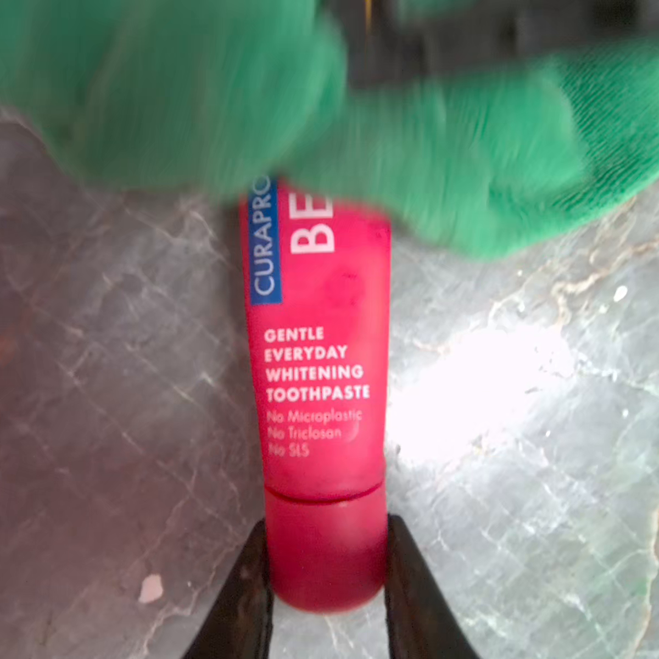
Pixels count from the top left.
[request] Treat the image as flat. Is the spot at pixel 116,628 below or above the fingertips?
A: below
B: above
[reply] A
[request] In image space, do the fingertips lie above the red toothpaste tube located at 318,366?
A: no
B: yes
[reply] A
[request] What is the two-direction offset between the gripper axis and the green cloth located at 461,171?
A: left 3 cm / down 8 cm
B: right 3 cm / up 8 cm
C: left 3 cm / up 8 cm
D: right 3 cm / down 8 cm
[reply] B
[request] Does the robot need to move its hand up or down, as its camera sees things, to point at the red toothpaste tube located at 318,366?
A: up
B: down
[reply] A
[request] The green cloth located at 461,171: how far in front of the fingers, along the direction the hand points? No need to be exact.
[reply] 3 cm
